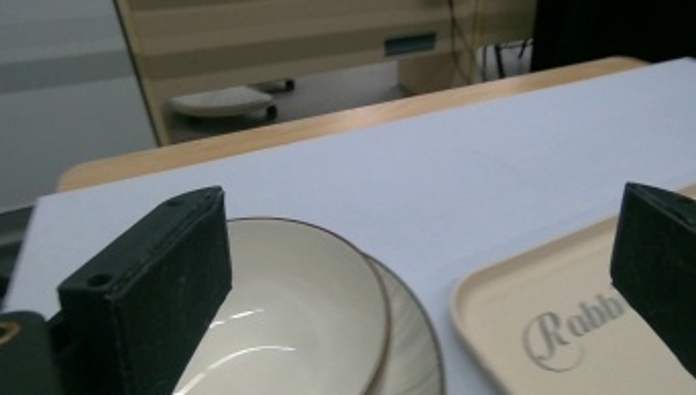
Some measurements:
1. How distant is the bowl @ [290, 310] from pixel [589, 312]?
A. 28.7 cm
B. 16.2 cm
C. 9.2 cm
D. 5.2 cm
B
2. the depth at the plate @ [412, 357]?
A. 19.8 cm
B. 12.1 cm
A
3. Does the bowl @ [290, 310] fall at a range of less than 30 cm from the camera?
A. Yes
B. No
A
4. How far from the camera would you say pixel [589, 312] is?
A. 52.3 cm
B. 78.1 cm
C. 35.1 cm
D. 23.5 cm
D
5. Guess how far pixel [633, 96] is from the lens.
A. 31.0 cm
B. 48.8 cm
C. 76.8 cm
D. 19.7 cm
B
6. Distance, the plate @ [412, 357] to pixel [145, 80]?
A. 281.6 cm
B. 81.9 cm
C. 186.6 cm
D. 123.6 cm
D
